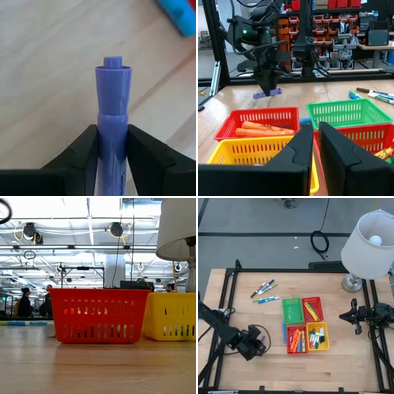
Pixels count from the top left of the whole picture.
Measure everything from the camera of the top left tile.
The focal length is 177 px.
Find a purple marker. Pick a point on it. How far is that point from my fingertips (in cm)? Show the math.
Where the fingertips would meet: at (109, 130), depth ≈ 11.0 cm
Purple marker: at (111, 117), depth ≈ 8.7 cm
Ahead = object depth - fingertip depth = 8.7 - 11.0 = -2.3 cm
Right of the fingertips ≈ -0.1 cm
Down from the fingertips ≈ -1.0 cm
Total distance = √(ahead² + right² + down²) = √((-2.3)² + (-0.1)² + (-1.0)²) = 2.5 cm
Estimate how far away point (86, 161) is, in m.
0.064
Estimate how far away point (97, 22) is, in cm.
14.1
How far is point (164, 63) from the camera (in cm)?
16.2
